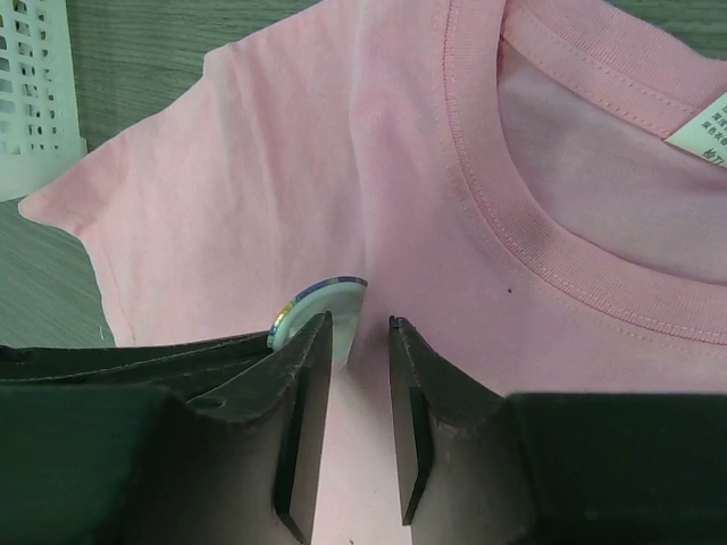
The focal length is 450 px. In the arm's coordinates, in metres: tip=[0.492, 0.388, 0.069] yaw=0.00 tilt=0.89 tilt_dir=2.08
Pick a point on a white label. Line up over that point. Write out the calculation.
White label: pixel (702, 136)
Spot straight below the gripper: (394, 310)
Error right in the picture: about 0.092 m
Error up in the picture: about 0.060 m
Picture right, in the arm's axes = (cos(yaw), sin(yaw)) = (cos(0.00), sin(0.00)) = (1.000, 0.000)
Picture up, in the arm's axes = (-sin(yaw), cos(yaw)) = (0.000, 1.000)
Move = error right * picture right + error up * picture up = 0.092 * (1.000, 0.000) + 0.060 * (0.000, 1.000) = (0.092, 0.060) m
Target = tip + move = (0.492, 0.388) + (0.092, 0.060) = (0.584, 0.448) m
Length of the move = sqrt(0.092^2 + 0.060^2) = 0.110 m
Lined up to begin with (within 0.02 m)? 0.110 >= 0.02, so no
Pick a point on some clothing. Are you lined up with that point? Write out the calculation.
Clothing: pixel (462, 153)
Spot straight below the gripper: (394, 310)
Error right in the picture: about 0.023 m
Error up in the picture: about 0.059 m
Picture right, in the arm's axes = (cos(yaw), sin(yaw)) = (cos(0.00), sin(0.00)) = (1.000, 0.000)
Picture up, in the arm's axes = (-sin(yaw), cos(yaw)) = (0.000, 1.000)
Move = error right * picture right + error up * picture up = 0.023 * (1.000, 0.000) + 0.059 * (0.000, 1.000) = (0.023, 0.059) m
Target = tip + move = (0.492, 0.388) + (0.023, 0.059) = (0.515, 0.447) m
Length of the move = sqrt(0.023^2 + 0.059^2) = 0.063 m
Lined up (within 0.02 m)? 0.063 >= 0.02, so no
